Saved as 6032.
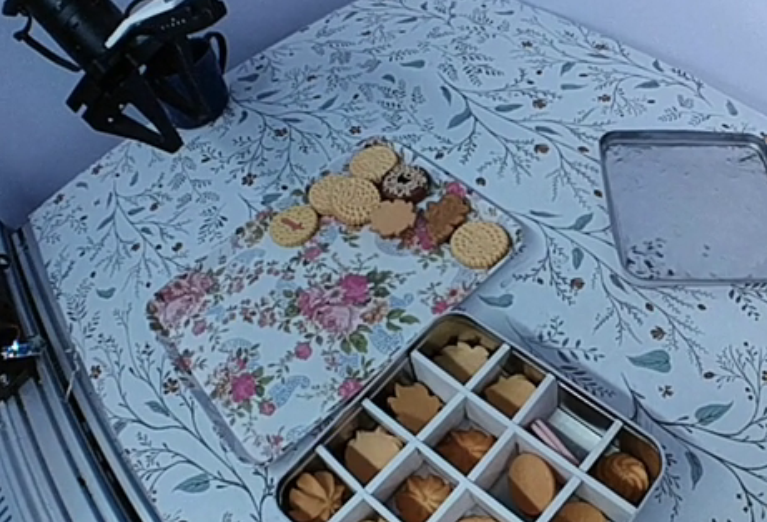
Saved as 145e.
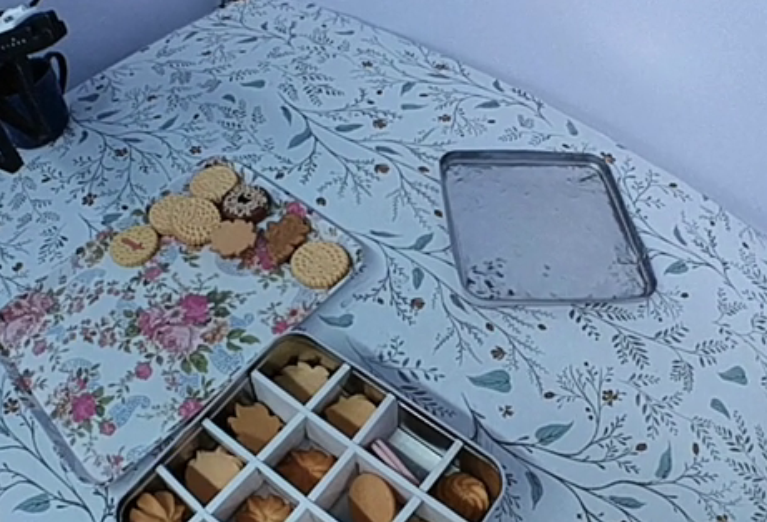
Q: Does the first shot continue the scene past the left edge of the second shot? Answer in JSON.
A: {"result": "yes"}
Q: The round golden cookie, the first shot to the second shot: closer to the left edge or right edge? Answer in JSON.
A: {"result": "left edge"}
